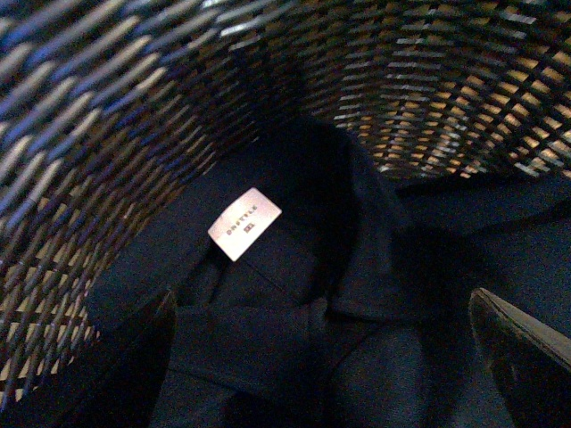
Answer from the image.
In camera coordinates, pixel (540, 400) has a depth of 7.6 centimetres.
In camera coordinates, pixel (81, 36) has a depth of 12.1 centimetres.
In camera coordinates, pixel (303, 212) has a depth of 23.3 centimetres.
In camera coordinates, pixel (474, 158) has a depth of 26.1 centimetres.
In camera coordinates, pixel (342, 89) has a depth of 23.0 centimetres.
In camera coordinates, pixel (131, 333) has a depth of 7.9 centimetres.
